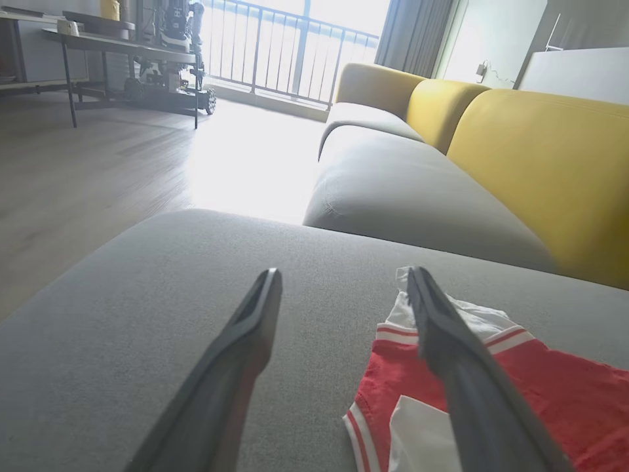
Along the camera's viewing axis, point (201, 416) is 0.06 meters out.
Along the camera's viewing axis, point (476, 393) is 0.06 meters out.
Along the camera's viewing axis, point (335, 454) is 0.20 meters out.
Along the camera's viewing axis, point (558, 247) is 0.71 meters out.
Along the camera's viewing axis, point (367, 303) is 0.33 meters out.
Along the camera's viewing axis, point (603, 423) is 0.23 meters out.
